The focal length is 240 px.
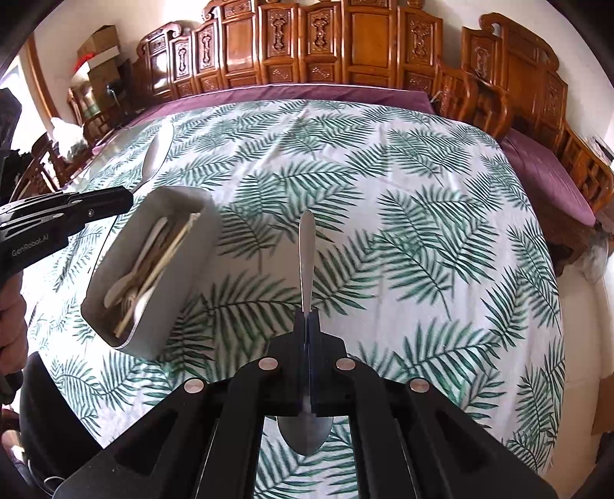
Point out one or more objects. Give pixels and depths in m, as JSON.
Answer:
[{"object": "tray", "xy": [180, 292], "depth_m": 0.226}]

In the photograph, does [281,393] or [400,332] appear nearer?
[281,393]

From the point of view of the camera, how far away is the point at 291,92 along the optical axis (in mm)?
868

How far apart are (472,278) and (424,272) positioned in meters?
0.07

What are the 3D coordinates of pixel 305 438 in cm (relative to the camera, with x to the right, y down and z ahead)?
(0.0, 7.5, 7.8)

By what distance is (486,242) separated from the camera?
24.6 centimetres

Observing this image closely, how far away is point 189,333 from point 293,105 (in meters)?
0.55

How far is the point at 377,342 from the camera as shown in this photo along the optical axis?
0.659 ft

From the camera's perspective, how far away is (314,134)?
0.40 meters

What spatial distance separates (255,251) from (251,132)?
312 mm

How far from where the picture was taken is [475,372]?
0.17m

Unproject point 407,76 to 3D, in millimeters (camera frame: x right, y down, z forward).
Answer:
(483, -866, 794)

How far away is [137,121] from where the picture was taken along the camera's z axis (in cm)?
107.3

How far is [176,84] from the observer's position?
3.620 feet

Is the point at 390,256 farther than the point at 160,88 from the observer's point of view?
No

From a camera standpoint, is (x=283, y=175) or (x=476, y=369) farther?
(x=283, y=175)

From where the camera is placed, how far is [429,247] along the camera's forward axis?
9.86 inches

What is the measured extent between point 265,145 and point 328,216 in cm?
21.6
